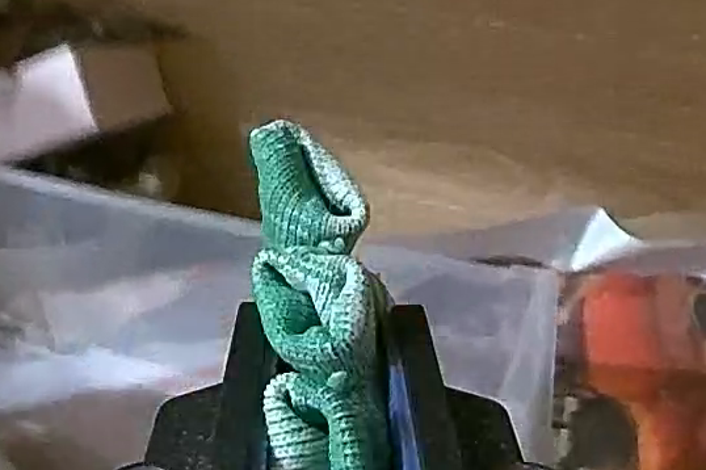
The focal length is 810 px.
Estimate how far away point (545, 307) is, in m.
0.227
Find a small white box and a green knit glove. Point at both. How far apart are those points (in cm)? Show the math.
Small white box: pixel (63, 97), depth ≈ 30.5 cm
Green knit glove: pixel (318, 305), depth ≈ 9.9 cm
Offset in the image plane ≈ 10.7 cm
Depth offset = 30.5 - 9.9 = 20.6 cm
Distance = sqrt(offset in the image plane^2 + depth offset^2) = sqrt(10.7^2 + 20.6^2) = 23.2 cm
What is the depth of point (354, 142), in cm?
36.2
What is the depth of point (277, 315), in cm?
10.0
